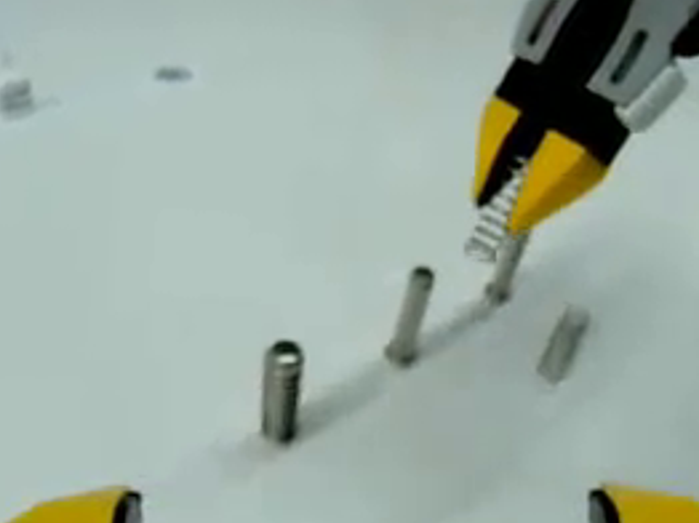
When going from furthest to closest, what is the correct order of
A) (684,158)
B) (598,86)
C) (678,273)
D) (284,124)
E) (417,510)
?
(684,158)
(284,124)
(678,273)
(417,510)
(598,86)

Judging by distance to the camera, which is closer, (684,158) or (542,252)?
(542,252)

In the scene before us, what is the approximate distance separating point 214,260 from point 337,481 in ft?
0.518

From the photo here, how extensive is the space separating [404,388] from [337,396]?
0.113 ft

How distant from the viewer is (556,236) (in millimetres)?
404

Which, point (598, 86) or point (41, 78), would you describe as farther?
point (41, 78)

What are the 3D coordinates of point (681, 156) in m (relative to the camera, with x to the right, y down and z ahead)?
(0.389, -0.119, 0.573)

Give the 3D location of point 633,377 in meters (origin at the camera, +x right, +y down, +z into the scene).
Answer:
(0.167, 0.070, 0.300)

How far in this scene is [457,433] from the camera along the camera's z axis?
26.1 centimetres

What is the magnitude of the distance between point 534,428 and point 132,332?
21.2cm

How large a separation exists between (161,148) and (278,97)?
145mm

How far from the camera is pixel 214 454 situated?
0.235 m

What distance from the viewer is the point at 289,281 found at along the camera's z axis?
32.9cm

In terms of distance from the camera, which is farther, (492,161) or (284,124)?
(284,124)

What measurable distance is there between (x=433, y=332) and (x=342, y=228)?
4.01 inches

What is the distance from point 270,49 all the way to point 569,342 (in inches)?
19.26

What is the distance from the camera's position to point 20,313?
27.5 cm

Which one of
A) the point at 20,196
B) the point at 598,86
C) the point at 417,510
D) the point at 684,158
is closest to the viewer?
the point at 598,86

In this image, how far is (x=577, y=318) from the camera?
31.7cm

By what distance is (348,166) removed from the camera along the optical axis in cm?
43.8

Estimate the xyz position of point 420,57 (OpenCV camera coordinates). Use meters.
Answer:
(0.089, -0.256, 0.677)

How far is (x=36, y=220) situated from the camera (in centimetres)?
33.5

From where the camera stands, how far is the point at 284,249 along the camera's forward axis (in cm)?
35.0
